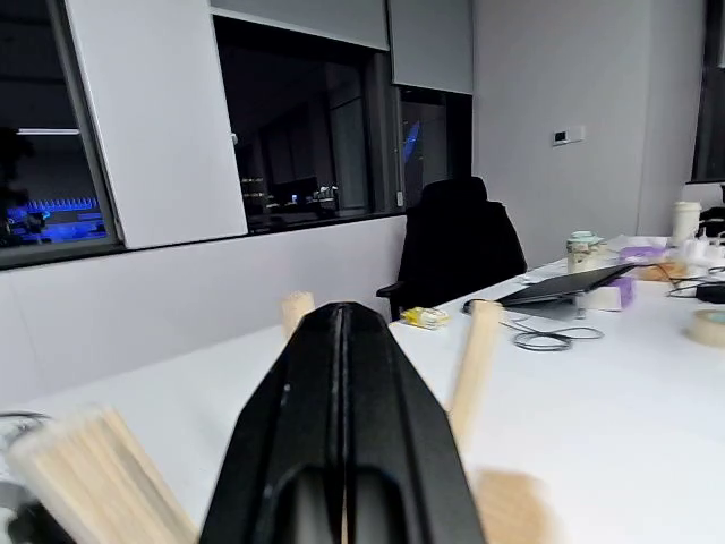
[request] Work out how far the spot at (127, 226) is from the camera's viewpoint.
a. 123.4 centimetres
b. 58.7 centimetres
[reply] a
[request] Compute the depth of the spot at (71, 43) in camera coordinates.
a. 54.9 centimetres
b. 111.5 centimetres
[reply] b
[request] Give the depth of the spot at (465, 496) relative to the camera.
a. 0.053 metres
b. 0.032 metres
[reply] a
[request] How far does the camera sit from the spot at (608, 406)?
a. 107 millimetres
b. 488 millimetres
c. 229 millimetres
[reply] b
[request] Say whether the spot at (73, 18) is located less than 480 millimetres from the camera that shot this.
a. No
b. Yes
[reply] a
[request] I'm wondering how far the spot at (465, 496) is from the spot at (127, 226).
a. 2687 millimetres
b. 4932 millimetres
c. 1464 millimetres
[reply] c
